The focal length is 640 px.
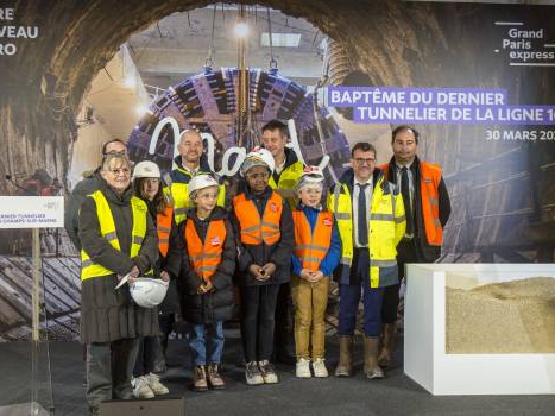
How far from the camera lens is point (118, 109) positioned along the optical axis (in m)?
5.41

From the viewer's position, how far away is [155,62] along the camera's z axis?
5517 millimetres

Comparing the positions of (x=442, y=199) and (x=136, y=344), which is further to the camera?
(x=442, y=199)

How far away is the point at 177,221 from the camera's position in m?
4.39

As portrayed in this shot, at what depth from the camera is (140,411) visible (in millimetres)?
2649

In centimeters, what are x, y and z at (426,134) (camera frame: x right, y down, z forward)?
(131, -65, 577)

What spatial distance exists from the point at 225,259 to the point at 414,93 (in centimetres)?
271

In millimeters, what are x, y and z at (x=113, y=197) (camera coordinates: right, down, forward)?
(-836, -52, 3234)

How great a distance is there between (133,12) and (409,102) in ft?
8.28

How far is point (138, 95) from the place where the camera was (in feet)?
17.9

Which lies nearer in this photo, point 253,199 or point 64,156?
point 253,199

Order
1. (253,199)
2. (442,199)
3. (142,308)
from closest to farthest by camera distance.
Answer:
(142,308) → (253,199) → (442,199)

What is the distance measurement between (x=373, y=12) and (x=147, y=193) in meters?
2.99

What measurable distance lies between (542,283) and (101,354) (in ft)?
8.94

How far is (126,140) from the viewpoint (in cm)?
543

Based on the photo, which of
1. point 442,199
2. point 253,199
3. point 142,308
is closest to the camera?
point 142,308

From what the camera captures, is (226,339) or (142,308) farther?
(226,339)

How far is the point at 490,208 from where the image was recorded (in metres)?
5.79

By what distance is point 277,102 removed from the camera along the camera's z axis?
5602mm

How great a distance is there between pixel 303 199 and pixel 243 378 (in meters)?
1.25

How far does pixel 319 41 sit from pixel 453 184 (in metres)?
1.74

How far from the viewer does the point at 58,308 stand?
5.38 meters

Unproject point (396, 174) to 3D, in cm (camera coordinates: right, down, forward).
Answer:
(88, -25, 482)
